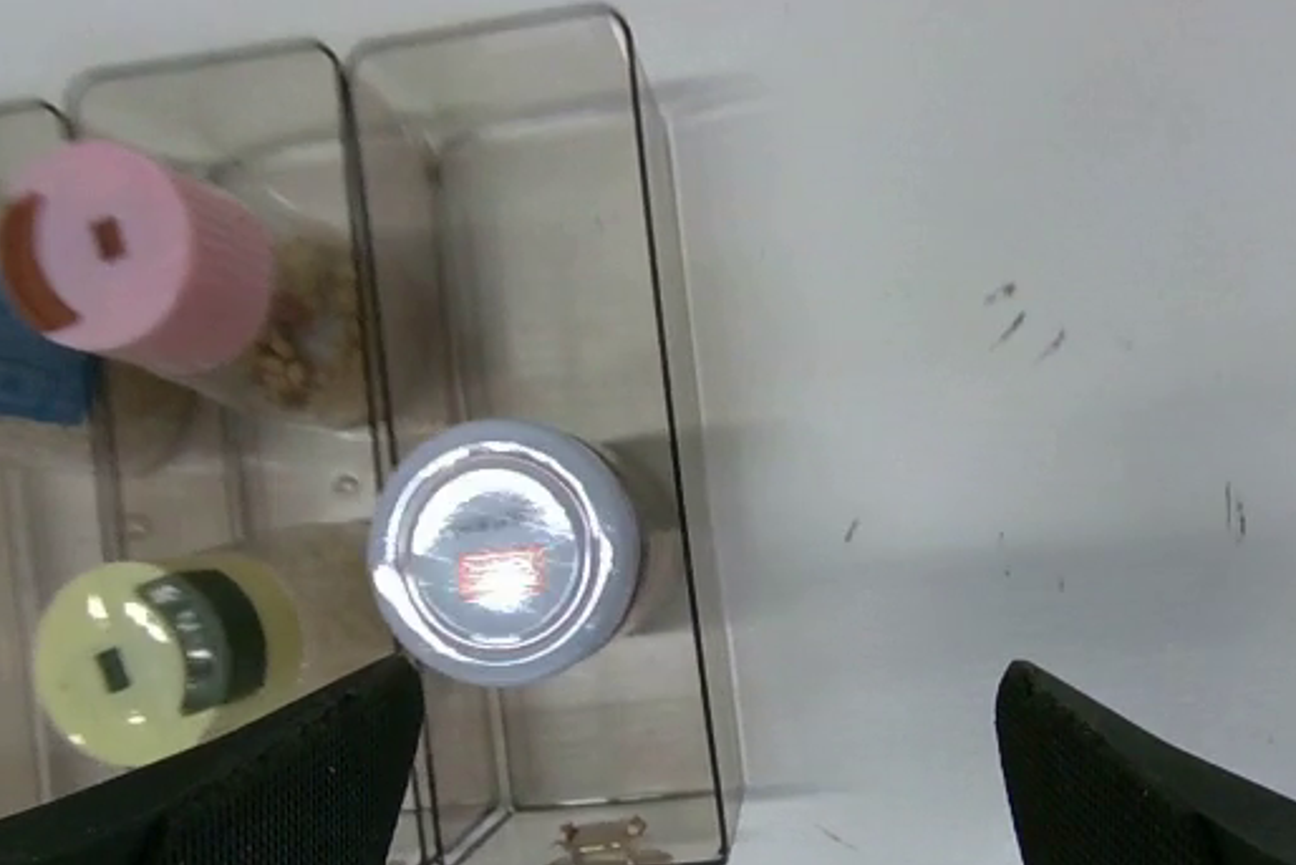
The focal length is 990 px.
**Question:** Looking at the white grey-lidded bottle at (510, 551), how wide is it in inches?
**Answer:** 2.4in

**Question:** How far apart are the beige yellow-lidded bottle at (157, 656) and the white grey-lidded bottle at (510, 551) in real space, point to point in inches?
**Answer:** 3.2in

